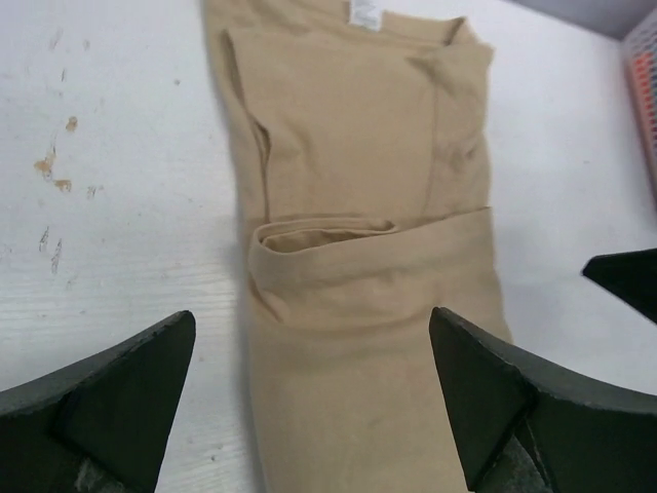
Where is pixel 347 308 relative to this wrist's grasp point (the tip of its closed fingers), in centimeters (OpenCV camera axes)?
(1.7, 1.6, 12.6)

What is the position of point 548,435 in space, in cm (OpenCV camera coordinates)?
(3.8, 3.3, 7.1)

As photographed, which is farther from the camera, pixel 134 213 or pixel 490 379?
pixel 134 213

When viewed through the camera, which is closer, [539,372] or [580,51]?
[539,372]

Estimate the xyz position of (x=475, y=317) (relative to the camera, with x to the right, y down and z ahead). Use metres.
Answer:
(0.112, 0.054, 0.318)

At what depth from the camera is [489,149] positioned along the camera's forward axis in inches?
15.17

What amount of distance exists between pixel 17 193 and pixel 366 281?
0.210m

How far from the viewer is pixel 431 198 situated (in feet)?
1.089

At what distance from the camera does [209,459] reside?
0.231 metres

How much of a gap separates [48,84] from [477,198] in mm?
321

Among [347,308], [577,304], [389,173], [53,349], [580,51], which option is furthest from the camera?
[580,51]

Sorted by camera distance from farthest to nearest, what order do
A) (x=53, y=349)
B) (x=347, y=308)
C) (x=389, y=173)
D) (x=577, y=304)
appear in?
(x=577, y=304) → (x=389, y=173) → (x=347, y=308) → (x=53, y=349)

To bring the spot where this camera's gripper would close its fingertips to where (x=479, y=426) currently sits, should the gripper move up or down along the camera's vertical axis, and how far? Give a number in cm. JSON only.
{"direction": "down", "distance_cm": 2.2}

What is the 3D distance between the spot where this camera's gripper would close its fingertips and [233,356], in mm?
121

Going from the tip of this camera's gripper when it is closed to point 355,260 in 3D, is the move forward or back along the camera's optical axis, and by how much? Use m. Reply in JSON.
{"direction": "forward", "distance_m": 0.102}

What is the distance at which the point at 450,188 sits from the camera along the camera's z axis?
0.343 m

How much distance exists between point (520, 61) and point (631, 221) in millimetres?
234

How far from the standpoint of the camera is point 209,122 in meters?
0.270

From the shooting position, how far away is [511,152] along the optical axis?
0.402 m

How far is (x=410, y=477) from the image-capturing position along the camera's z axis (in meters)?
0.272

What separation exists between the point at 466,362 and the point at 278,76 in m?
0.252

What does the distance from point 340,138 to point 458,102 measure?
0.141 meters

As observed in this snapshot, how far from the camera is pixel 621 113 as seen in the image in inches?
20.28

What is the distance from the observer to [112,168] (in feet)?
0.782

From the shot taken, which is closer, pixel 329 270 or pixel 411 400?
pixel 329 270

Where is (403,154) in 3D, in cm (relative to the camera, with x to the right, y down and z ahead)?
(5.7, -7.9, 33.3)

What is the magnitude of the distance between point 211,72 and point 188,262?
136 millimetres
